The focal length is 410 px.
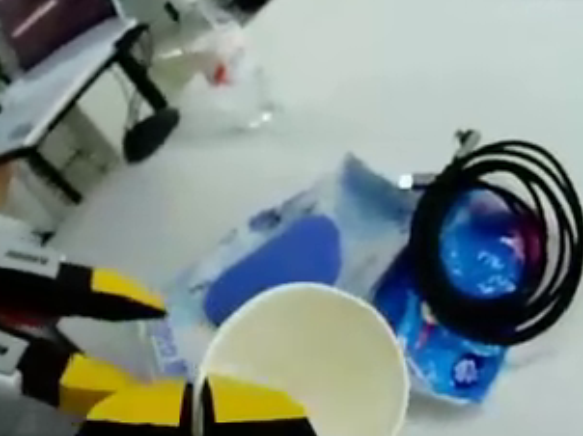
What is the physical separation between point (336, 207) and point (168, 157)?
0.899ft

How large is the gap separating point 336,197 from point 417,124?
106 millimetres

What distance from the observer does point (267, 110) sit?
1.450 ft

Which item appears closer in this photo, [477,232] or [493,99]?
[477,232]

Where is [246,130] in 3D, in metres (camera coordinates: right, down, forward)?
(-0.050, -0.099, 0.456)

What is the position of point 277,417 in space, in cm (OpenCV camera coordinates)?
(-0.1, 4.6, 8.7)

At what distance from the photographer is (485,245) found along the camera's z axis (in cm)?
23.3

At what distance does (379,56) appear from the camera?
0.445 m

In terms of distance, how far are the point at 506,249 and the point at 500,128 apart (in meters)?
0.119

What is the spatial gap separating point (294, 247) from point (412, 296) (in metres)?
0.107

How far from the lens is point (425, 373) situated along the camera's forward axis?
18.6cm

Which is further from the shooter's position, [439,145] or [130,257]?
[130,257]

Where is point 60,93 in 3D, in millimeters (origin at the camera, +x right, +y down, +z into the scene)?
(-287, -161, 443)

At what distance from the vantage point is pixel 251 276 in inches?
11.38

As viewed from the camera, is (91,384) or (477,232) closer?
(91,384)

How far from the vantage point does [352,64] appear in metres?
0.457

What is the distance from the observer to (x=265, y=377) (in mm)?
122

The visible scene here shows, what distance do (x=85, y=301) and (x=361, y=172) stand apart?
0.205 metres

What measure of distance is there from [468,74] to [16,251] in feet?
1.314

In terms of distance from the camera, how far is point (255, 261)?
298 mm

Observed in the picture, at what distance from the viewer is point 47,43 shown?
568 millimetres

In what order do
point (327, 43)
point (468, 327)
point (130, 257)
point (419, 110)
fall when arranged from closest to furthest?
point (468, 327) → point (419, 110) → point (130, 257) → point (327, 43)

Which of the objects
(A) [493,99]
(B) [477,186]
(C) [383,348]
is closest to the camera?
(C) [383,348]
